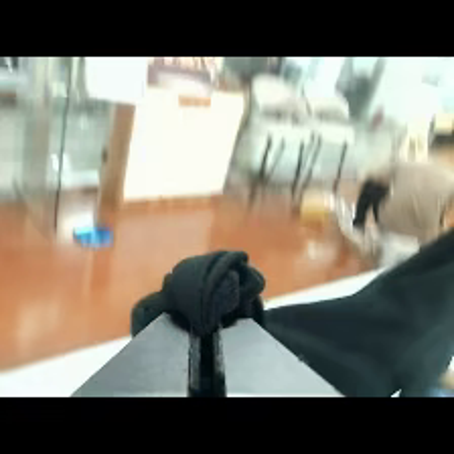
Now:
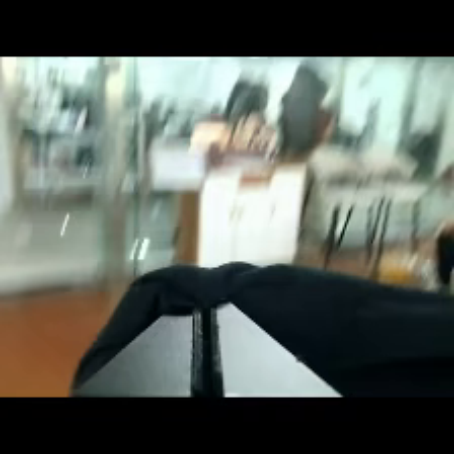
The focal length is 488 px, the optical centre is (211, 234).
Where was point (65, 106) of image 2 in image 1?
out of view
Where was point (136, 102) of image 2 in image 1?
out of view
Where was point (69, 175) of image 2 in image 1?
out of view
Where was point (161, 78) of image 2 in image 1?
out of view
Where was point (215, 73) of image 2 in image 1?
out of view
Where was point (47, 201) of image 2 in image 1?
out of view
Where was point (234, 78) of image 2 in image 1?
out of view
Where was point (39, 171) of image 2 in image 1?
out of view
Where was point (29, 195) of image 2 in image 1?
out of view
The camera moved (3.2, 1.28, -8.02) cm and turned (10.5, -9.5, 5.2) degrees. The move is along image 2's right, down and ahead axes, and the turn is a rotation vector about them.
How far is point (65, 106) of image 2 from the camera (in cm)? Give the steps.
Match in image 1: out of view, so can't triangulate
Depth: about 200.8 cm
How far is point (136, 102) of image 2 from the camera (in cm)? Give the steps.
Match in image 1: out of view, so can't triangulate
Depth: about 202.9 cm
